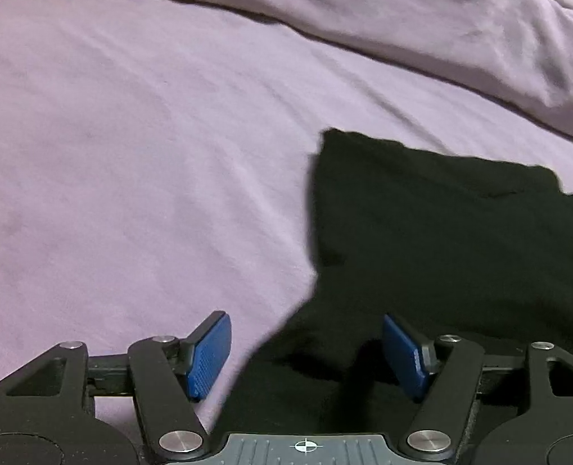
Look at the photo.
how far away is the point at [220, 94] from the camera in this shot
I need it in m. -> ~0.303 m
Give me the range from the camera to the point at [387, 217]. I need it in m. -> ~0.235 m
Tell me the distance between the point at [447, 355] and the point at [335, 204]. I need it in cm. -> ~14.4 cm
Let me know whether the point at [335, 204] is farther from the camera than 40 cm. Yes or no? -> no
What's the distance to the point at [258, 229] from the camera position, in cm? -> ~22.6 cm
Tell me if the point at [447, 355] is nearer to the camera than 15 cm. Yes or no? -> yes
